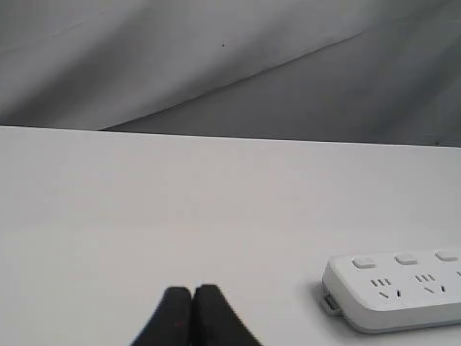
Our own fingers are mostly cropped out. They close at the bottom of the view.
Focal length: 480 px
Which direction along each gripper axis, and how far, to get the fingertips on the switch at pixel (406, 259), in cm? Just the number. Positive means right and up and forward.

[18.8, -11.6, 27.9]

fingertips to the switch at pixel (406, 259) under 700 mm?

yep

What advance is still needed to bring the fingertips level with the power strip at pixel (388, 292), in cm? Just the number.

23.6

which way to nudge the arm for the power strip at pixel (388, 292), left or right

right

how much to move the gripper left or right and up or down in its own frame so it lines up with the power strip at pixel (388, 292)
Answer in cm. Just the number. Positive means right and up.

[15.7, -12.2]

